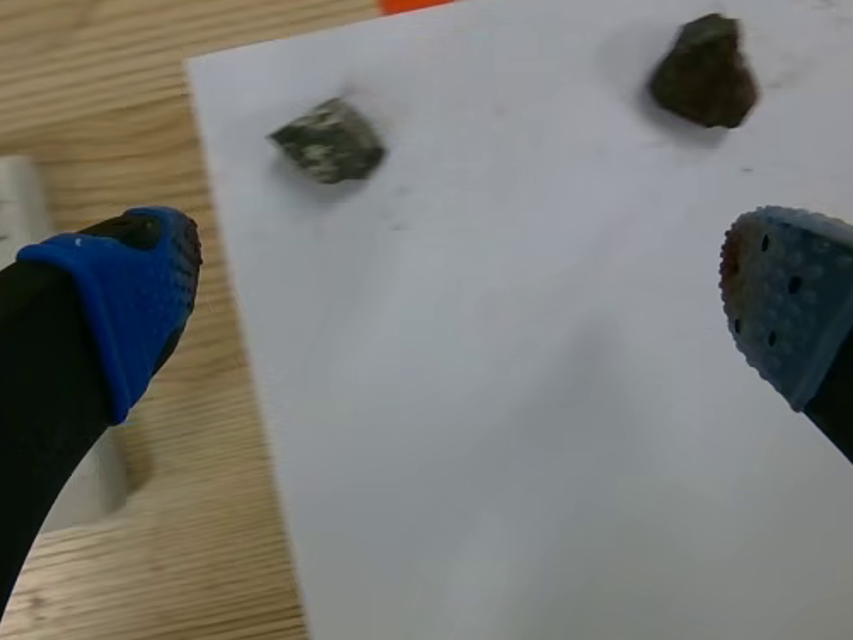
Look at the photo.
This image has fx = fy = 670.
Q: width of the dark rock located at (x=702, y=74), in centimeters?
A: About 2.5 cm across.
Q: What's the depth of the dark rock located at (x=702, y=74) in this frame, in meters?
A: Roughly 0.161 m from the viewpoint.
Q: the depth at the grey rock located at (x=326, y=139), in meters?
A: Roughly 0.159 m from the viewpoint.
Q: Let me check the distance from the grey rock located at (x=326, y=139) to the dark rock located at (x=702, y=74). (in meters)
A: approx 0.092 m
